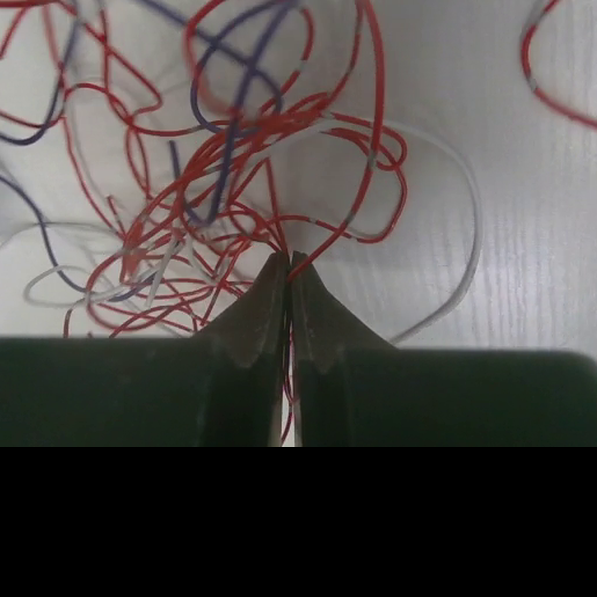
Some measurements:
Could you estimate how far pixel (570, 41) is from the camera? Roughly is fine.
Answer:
approx. 4 in
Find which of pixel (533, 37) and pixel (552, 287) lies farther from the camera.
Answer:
pixel (552, 287)
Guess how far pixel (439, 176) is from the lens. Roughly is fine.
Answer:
approx. 5 in
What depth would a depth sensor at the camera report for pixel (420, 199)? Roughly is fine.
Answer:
approx. 5 in
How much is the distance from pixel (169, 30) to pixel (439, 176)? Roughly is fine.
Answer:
approx. 3 in
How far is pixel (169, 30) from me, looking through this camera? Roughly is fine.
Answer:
approx. 5 in
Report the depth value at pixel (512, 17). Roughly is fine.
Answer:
approx. 4 in
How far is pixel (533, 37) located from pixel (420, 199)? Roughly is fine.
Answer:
approx. 2 in
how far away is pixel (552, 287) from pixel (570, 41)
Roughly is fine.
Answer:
approx. 3 in
